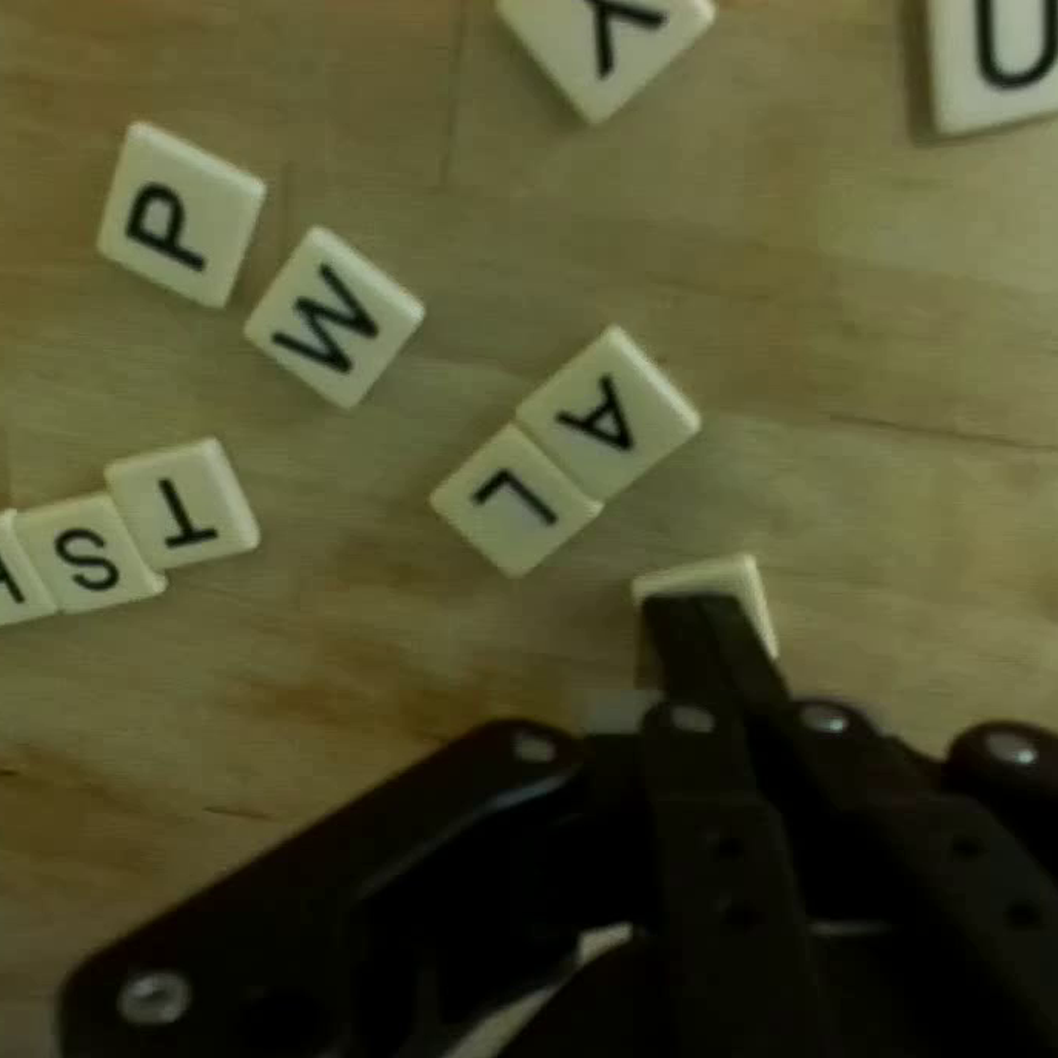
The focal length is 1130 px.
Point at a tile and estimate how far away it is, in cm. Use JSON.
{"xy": [331, 325], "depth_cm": 15.5}
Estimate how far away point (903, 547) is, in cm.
16.5
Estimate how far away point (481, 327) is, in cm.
15.7
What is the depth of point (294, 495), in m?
0.175
